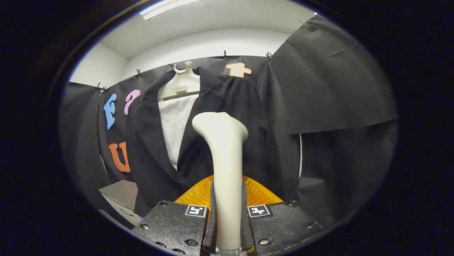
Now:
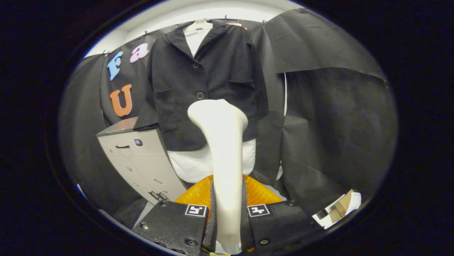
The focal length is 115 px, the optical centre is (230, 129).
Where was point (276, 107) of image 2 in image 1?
[290, 173]
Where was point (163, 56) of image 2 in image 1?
[133, 149]
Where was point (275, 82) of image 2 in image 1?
[288, 145]
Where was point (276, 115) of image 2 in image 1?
[290, 180]
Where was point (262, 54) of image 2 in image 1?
[270, 106]
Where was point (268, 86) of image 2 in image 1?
[280, 148]
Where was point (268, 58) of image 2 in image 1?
[278, 111]
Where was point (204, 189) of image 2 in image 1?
on the gripper
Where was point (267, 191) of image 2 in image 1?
on the gripper
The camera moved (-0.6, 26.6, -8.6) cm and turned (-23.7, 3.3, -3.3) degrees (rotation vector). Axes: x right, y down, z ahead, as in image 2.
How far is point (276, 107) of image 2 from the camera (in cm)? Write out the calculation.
In image 1: (290, 173)
Lens distortion: too large to triangulate
Depth: about 88.8 cm
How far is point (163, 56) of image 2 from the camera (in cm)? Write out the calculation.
In image 1: (133, 149)
Lens distortion: too large to triangulate
Depth: about 27.4 cm
